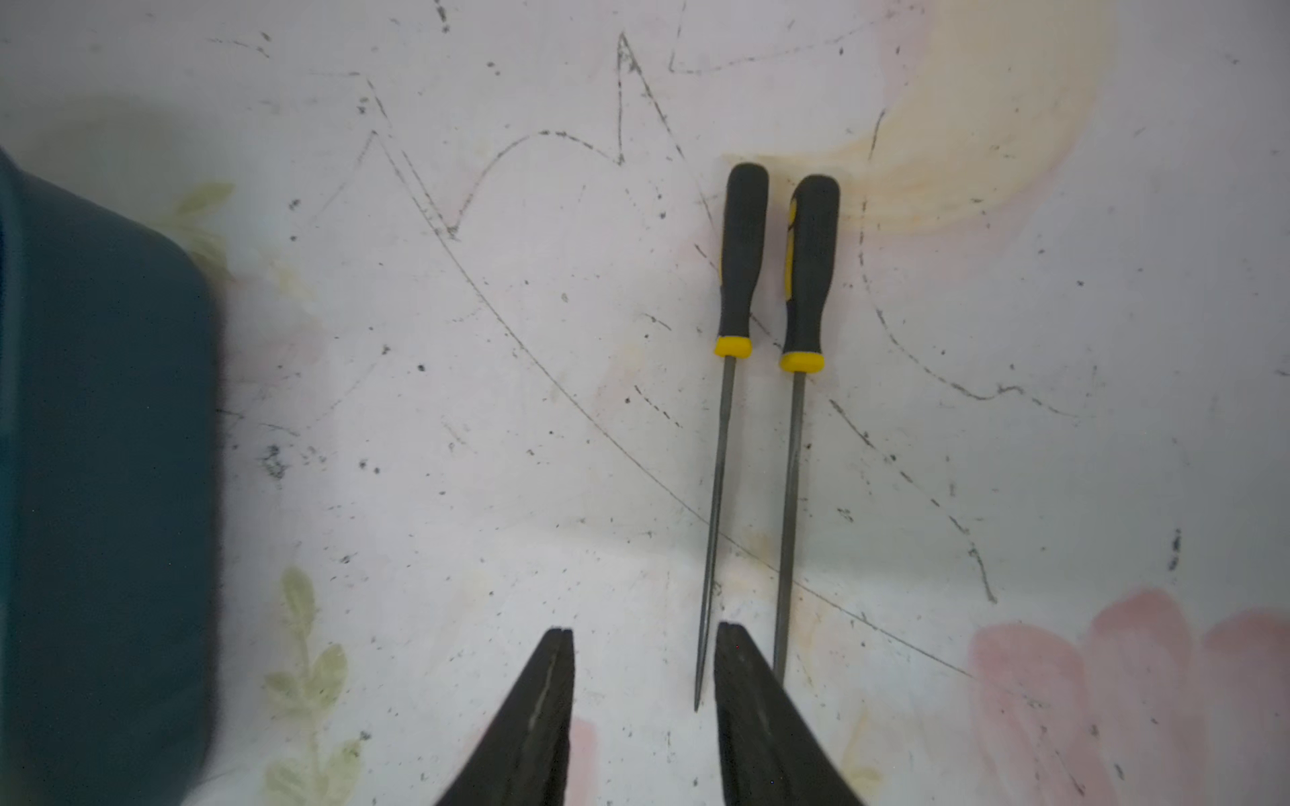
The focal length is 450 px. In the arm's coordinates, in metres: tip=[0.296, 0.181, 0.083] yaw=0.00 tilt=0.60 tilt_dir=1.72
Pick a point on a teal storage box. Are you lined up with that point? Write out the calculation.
Teal storage box: pixel (109, 566)
Going straight down, the gripper lands at: (659, 571)
Gap right in the picture ≈ -0.167 m
Gap up in the picture ≈ 0.005 m
Picture right, in the arm's axes = (cos(yaw), sin(yaw)) = (cos(0.00), sin(0.00)) = (1.000, 0.000)
Picture up, in the arm's axes = (-sin(yaw), cos(yaw)) = (0.000, 1.000)
Move = gap right × picture right + gap up × picture up = -0.167 × (1.000, 0.000) + 0.005 × (0.000, 1.000) = (-0.167, 0.005) m
Target = tip + move = (0.296, 0.181) + (-0.167, 0.005) = (0.129, 0.186) m
Length of the move = √((-0.167)² + 0.005²) = 0.167 m
Lined up (within 0.02 m)? 0.167 ≥ 0.02, so no
